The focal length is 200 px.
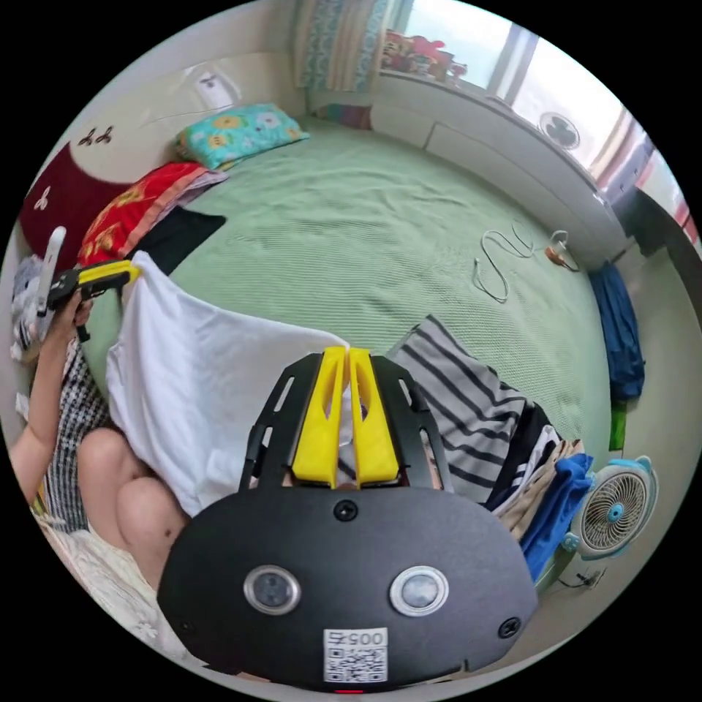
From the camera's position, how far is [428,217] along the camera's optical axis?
48.4 centimetres

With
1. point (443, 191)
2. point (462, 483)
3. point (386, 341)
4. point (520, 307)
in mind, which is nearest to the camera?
point (462, 483)

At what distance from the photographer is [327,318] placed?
334 millimetres

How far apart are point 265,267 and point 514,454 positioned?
54.0 cm

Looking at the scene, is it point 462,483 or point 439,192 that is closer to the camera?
point 462,483

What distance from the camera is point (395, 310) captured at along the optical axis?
34.9 centimetres

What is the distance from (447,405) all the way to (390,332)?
148 millimetres

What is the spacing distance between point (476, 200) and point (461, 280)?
54.0cm

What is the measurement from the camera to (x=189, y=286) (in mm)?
320

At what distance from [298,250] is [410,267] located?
0.23 m

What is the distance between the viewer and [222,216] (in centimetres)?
38.4

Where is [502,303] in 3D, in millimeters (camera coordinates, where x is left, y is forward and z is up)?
(-352, 399, 121)

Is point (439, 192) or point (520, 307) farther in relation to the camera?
point (439, 192)

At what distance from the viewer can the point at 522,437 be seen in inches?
9.38

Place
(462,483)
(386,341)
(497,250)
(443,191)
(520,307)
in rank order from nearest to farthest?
(462,483) → (386,341) → (520,307) → (497,250) → (443,191)

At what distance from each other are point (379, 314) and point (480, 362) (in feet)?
0.60

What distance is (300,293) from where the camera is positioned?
34.2 centimetres

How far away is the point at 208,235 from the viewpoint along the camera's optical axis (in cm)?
36.7

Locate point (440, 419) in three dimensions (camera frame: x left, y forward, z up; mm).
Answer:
(-119, 256, -88)

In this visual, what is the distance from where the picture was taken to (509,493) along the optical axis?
0.21 meters

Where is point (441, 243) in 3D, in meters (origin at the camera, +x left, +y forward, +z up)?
(-0.222, 0.447, 0.282)

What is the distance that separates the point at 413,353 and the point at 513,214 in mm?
940

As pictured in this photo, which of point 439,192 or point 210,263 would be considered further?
point 439,192
